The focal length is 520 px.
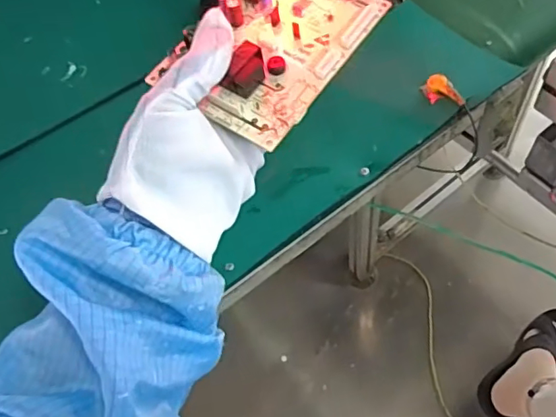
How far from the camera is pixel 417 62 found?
17.12 inches

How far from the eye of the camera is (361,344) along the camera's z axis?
3.561ft

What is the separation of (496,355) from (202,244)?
0.949m

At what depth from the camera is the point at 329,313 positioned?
3.638 feet

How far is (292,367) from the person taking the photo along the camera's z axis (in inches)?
42.39

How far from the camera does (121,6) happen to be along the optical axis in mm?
560

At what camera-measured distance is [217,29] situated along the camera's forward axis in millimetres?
301

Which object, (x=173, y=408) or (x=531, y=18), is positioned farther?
(x=531, y=18)

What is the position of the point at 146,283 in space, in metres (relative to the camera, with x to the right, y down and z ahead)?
(-0.064, 0.037, 0.263)

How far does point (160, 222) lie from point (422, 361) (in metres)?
0.898

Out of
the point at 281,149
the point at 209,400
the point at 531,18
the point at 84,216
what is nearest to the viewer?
the point at 84,216

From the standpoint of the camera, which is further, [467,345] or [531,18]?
[467,345]

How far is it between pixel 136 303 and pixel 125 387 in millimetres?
52

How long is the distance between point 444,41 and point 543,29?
12.0cm

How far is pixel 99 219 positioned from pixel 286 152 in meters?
0.184

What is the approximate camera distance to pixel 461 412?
0.980 meters

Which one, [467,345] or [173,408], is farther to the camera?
[467,345]

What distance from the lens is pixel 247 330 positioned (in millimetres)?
1089

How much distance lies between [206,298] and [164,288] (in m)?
0.026

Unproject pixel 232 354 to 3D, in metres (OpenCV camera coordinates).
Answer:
(-0.089, 0.293, 1.069)

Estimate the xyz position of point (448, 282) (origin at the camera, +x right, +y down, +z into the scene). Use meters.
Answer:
(0.371, 0.162, 1.108)

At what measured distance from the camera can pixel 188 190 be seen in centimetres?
28.7

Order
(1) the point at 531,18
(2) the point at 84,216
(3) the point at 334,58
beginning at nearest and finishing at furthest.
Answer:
(2) the point at 84,216, (3) the point at 334,58, (1) the point at 531,18
